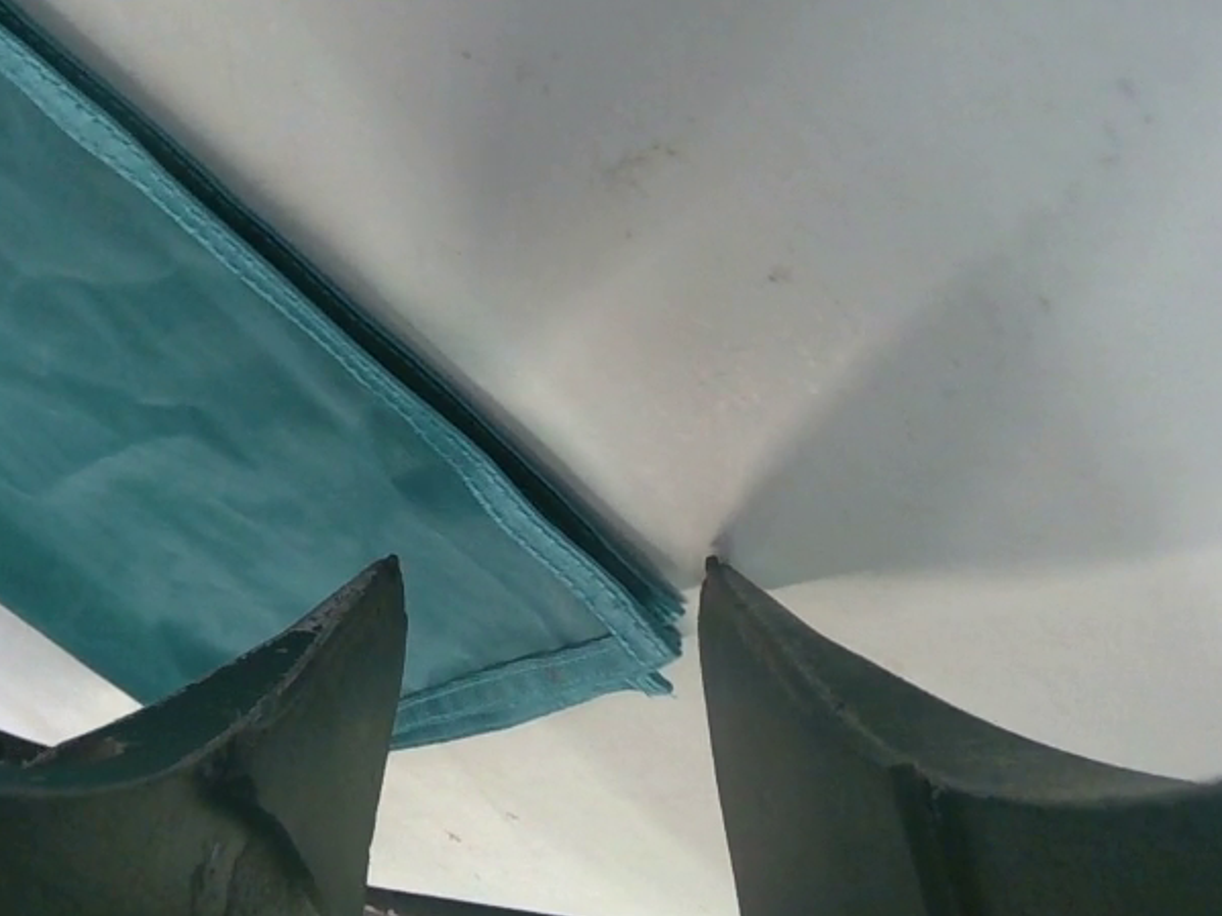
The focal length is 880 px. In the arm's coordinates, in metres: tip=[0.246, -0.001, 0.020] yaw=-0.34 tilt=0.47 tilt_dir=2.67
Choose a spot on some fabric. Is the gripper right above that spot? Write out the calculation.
Fabric: pixel (21, 341)
Spot straight below the gripper: (563, 555)
Gap right in the picture ≈ -0.138 m
Gap up in the picture ≈ -0.004 m
Picture right, in the arm's axes = (cos(yaw), sin(yaw)) = (cos(-0.34), sin(-0.34)) = (0.943, -0.333)
Picture up, in the arm's axes = (-sin(yaw), cos(yaw)) = (0.333, 0.943)
Move = gap right × picture right + gap up × picture up = -0.138 × (0.943, -0.333) + (-0.004) × (0.333, 0.943) = (-0.131, 0.042) m
New position = tip + move = (0.246, -0.001) + (-0.131, 0.042) = (0.115, 0.041) m
Distance to move = √((-0.131)² + 0.042²) = 0.138 m
Lined up (within 0.02 m)? 0.138 ≥ 0.02, so no
